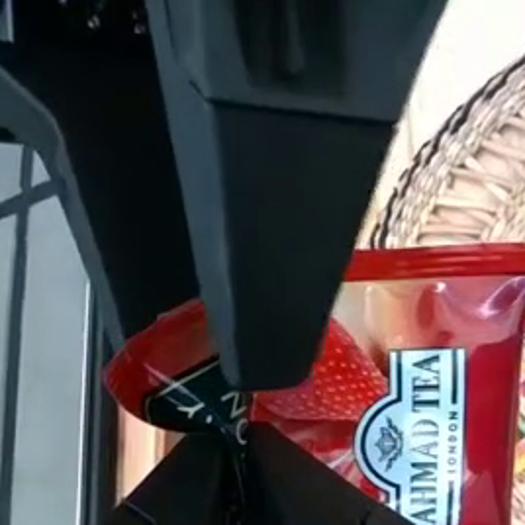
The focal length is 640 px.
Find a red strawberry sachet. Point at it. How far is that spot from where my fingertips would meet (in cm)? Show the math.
Where the fingertips would meet: pixel (234, 457), depth ≈ 11.0 cm
Red strawberry sachet: pixel (400, 408), depth ≈ 10.4 cm
Ahead = object depth − fingertip depth = 10.4 − 11.0 = -0.6 cm
Right of the fingertips ≈ 2.7 cm
Down from the fingertips ≈ -0.9 cm
Straight-line distance = √(ahead² + right² + down²) = √((-0.6)² + 2.7² + (-0.9)²) = 2.9 cm
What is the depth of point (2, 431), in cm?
210.6
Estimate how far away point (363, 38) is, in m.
0.072
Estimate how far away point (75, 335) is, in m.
1.938
